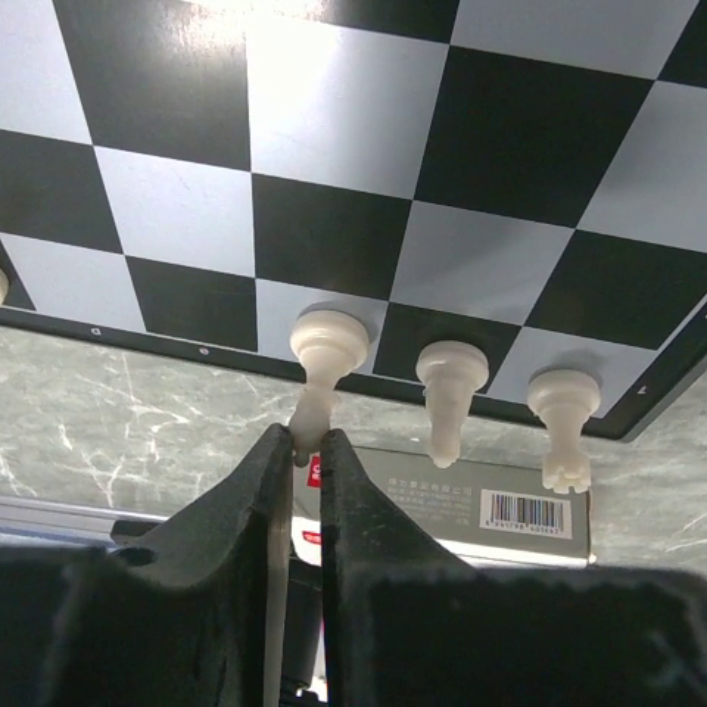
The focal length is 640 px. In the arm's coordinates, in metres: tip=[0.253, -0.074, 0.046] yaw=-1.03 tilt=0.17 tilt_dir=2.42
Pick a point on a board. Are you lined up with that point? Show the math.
Board: pixel (538, 180)
Going straight down, the gripper lands at: (330, 338)
Offset right in the image: about 0.038 m
Offset up in the image: about 0.059 m
Image right, in the arm's axes = (cos(yaw), sin(yaw)) = (cos(-1.03), sin(-1.03)) = (0.515, -0.857)
Image up, in the arm's axes = (-sin(yaw), cos(yaw)) = (0.857, 0.515)
Move = offset right * image right + offset up * image up = 0.038 * (0.515, -0.857) + 0.059 * (0.857, 0.515) = (0.070, -0.002) m
Target = tip + move = (0.253, -0.074) + (0.070, -0.002) = (0.323, -0.076) m
Length of the move = sqrt(0.070^2 + (-0.002)^2) = 0.070 m
Lined up (within 0.02 m)? 0.070 >= 0.02, so no
